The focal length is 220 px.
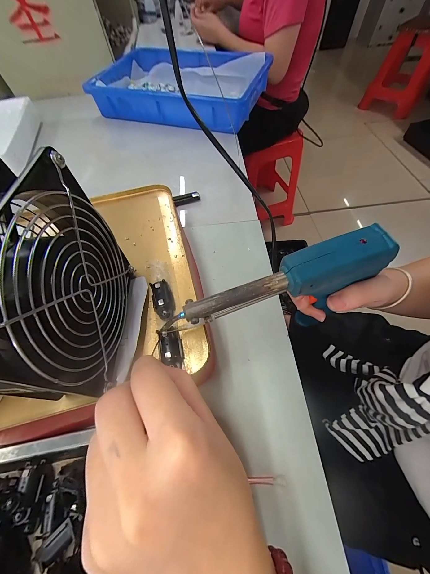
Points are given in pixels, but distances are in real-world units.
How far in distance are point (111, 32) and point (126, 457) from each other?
3.784ft

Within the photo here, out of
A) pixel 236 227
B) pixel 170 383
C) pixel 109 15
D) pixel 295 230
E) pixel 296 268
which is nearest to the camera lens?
pixel 170 383

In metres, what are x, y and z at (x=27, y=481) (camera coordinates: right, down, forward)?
(-0.147, 0.152, 0.172)

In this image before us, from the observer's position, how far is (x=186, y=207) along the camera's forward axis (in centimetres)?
35.3

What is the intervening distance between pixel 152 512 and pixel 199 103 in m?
0.549

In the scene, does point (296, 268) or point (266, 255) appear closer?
point (296, 268)

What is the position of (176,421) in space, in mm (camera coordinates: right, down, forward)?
(-16, 57, 93)

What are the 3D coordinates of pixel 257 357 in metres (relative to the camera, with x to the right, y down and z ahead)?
(0.046, 0.076, 0.236)

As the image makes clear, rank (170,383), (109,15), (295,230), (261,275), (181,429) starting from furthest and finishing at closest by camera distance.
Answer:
(295,230) → (109,15) → (261,275) → (170,383) → (181,429)

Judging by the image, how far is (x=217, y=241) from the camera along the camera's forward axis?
1.034 ft

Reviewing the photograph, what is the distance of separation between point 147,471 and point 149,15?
143.0 cm

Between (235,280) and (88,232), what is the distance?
0.172 m

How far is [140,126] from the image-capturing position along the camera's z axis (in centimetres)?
49.7

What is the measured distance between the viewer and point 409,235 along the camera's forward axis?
1443 mm

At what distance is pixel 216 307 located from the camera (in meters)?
0.159

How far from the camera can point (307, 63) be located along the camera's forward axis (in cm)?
83.1

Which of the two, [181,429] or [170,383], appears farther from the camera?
[170,383]

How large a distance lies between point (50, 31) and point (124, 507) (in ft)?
2.776

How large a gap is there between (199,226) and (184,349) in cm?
21.2

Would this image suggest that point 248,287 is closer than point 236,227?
Yes

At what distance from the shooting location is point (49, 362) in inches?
4.77

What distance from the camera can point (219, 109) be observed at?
16.43 inches

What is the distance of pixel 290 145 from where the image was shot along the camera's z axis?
0.992 metres
